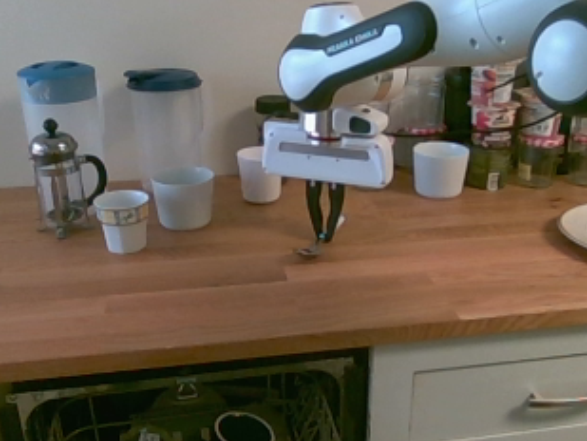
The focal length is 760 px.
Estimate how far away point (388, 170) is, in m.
1.11
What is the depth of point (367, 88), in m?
0.98
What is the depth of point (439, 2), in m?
0.81
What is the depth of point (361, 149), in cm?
110.5
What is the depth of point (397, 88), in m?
1.01
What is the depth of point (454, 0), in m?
0.80
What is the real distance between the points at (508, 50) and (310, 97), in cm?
25.3
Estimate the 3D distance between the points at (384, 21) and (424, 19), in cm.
5.1
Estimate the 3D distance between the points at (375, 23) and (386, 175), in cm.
29.2
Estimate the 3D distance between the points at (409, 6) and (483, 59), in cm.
9.8
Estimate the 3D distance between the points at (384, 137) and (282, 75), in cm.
20.8
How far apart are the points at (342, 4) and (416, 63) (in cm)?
23.7
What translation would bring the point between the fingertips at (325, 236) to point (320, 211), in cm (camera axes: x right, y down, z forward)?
-0.9, -3.7, -2.4
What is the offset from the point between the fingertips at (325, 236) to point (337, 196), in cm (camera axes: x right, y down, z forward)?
1.6, -5.9, -4.4
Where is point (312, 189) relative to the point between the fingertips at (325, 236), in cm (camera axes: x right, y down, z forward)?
-2.1, -7.1, -3.4
